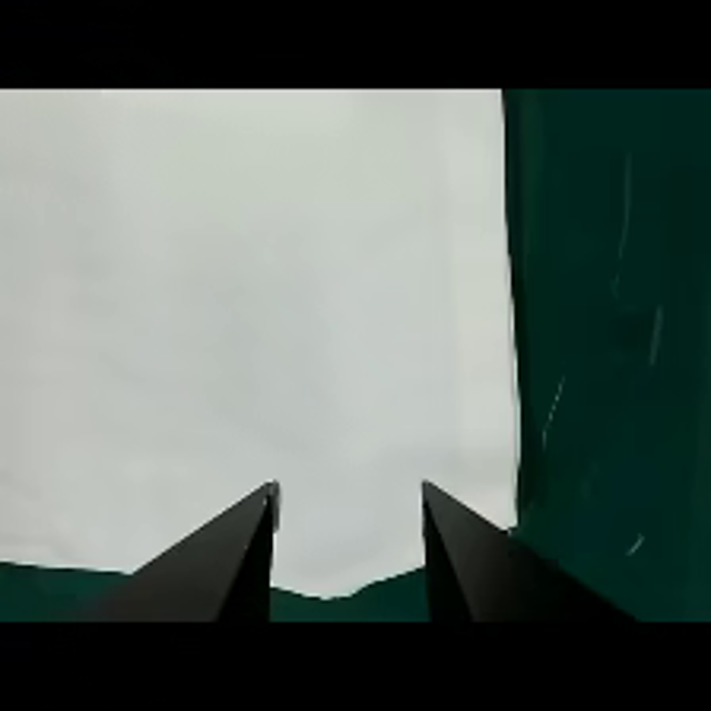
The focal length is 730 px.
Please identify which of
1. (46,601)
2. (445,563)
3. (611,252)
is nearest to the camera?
(445,563)

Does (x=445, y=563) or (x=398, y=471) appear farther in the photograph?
(x=398, y=471)

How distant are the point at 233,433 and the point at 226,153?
0.123 meters

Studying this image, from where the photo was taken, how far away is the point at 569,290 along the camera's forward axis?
0.280m

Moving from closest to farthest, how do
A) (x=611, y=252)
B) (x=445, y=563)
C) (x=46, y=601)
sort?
(x=445, y=563)
(x=611, y=252)
(x=46, y=601)

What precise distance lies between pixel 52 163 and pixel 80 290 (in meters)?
0.057

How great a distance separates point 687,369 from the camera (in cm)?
27.6

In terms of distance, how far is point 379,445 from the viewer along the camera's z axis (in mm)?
319

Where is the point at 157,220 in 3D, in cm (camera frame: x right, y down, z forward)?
(-6.7, -7.7, 32.1)

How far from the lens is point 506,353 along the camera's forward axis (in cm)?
29.3

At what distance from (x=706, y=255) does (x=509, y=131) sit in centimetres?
8.4

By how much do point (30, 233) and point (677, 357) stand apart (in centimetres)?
28.2

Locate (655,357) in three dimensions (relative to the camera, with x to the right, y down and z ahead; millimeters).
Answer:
(132, -14, 278)

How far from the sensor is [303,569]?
346mm

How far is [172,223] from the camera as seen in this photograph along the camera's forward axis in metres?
0.320

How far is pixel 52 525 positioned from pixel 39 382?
0.078 metres

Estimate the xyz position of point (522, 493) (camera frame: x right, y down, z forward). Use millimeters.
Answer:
(90, 41, 306)

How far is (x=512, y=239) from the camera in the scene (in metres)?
0.281

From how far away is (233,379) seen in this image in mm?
331

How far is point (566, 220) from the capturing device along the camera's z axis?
27.4 cm

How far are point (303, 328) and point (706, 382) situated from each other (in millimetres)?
159

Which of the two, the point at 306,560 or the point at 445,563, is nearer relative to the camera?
the point at 445,563

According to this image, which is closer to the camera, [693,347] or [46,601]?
[693,347]
